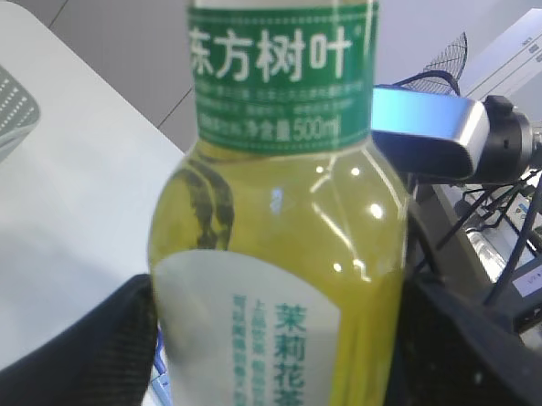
**Question:** i need the depth for the spot at (x=350, y=178)
Measure in centimeters. Answer in a sentence.
**Answer:** The spot at (x=350, y=178) is at a depth of 9.1 cm.

**Question:** Measured from the camera, is the spot at (x=7, y=332) farther than the spot at (x=258, y=215)?
**Answer:** yes

**Question:** I want to know how far the spot at (x=274, y=236) is from the camera. Measure in centimeters. Answer in a sentence.
**Answer:** The camera sees the spot at (x=274, y=236) at a depth of 8.6 cm.

**Question:** Say the depth of the spot at (x=38, y=98). Measure in centimeters. Answer in a sentence.
**Answer:** The spot at (x=38, y=98) lies at roughly 56.7 cm from the camera.

**Question:** What's the length of the vector from the spot at (x=350, y=178) to the spot at (x=234, y=304)? Measure in centimeters. Answer in a sentence.
**Answer:** A string stretched from the spot at (x=350, y=178) to the spot at (x=234, y=304) would measure 3.4 cm.

**Question:** i need the depth for the spot at (x=217, y=209)
Measure in centimeters. Answer in a sentence.
**Answer:** The z-distance from the camera to the spot at (x=217, y=209) is 8.8 cm.

**Question:** What's the distance to the spot at (x=234, y=304) from the camera position? Measure in centimeters. Answer in a sentence.
**Answer:** Looking through the camera, the spot at (x=234, y=304) is about 9.0 cm away.

